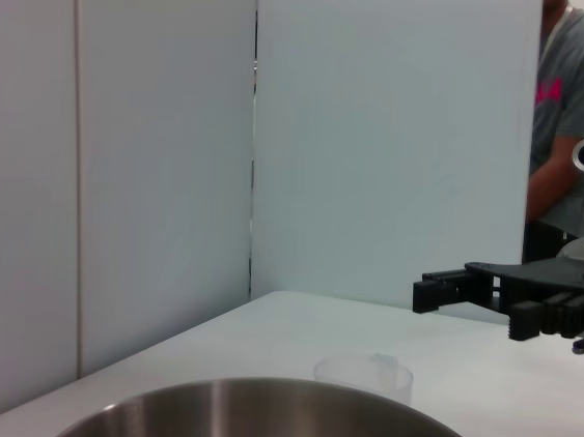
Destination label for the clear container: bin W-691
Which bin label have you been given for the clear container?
Bin W-691

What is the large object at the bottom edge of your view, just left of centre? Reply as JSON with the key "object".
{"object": "a round, shiny metal bowl or pot, only partly in view"}

What's the distance to the grey shirt near (576, 114) from the camera position?
around 118.1 centimetres

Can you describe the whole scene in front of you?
A white tabletop is enclosed by pale panels, with a round metal bowl or pot partly in view at the front and a small clear plastic container behind it. Black gripper jaws reach in from the right. Part of a person in a dark greyish shirt shows beyond the panel at the right edge.

Check whether the spot at (549, 116) lies at a greater depth than the spot at (497, 37).
yep

For the spot at (546, 120) and the spot at (195, 310), which is farther from the camera?
the spot at (546, 120)

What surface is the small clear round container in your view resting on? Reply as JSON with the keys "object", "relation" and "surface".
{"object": "clear round container", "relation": "on", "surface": "white tabletop"}

What's the range from the camera to the spot at (433, 265)?
around 87.9 centimetres

